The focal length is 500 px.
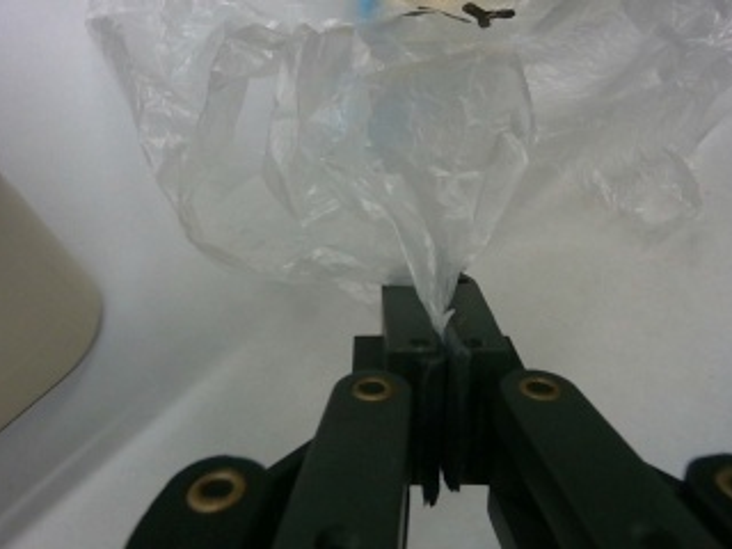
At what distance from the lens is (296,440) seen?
16.2 cm

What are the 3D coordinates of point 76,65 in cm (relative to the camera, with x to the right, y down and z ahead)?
(-15.3, -11.1, 26.8)

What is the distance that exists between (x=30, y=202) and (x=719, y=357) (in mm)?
280

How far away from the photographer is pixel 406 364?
0.265 ft

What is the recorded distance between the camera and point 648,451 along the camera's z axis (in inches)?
6.00

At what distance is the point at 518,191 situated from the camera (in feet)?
0.681

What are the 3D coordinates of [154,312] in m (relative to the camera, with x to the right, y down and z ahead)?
(-0.079, 0.014, 0.188)

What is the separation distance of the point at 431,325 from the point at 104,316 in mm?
148

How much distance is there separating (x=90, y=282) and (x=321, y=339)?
0.288 ft

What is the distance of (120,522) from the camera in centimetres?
15.2

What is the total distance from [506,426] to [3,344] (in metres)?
0.145

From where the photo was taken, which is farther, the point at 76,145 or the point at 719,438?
the point at 76,145

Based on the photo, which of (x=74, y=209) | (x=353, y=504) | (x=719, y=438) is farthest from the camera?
(x=74, y=209)

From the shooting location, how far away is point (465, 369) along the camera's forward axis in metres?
0.078

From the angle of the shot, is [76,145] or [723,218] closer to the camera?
[723,218]

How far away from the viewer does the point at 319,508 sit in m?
0.050

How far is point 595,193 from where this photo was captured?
0.672 ft
